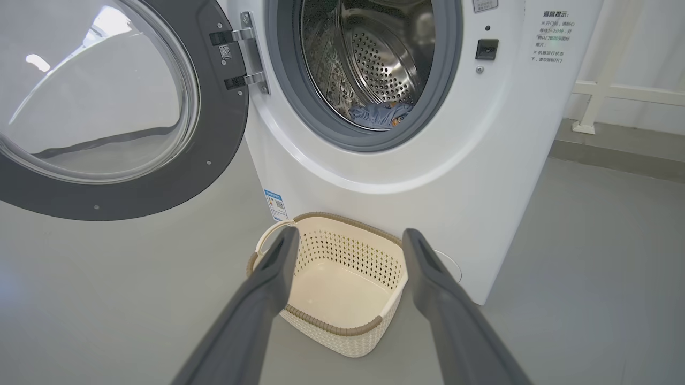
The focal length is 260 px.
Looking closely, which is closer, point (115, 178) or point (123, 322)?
point (115, 178)

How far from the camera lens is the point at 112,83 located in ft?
1.14

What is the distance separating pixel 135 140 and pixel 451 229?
20.03 inches

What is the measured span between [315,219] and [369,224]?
12.4 cm

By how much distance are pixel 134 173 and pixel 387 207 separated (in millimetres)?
428

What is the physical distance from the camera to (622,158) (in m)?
0.78

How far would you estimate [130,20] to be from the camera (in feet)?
1.09

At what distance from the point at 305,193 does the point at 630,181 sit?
0.97 m

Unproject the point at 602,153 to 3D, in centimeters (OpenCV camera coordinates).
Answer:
(80.8, -11.9, 78.1)

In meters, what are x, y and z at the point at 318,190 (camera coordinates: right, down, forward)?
(-0.051, -0.002, 0.552)

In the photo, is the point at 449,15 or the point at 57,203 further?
the point at 57,203

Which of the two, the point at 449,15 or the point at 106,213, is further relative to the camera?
the point at 106,213

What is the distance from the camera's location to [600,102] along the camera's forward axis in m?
0.74

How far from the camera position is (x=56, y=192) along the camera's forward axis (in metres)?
0.37

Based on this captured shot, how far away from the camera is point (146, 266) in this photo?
2.166 feet

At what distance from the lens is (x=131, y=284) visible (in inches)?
24.18

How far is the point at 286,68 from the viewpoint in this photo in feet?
1.49

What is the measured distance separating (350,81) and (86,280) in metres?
0.82

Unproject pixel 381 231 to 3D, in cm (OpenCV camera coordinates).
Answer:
(7.3, 7.5, 49.0)

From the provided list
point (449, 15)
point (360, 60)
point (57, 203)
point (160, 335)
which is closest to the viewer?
point (449, 15)

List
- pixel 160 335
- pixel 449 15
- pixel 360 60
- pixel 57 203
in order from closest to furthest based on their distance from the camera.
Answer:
1. pixel 449 15
2. pixel 57 203
3. pixel 160 335
4. pixel 360 60

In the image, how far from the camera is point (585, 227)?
611 millimetres

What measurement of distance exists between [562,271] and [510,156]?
38.7cm
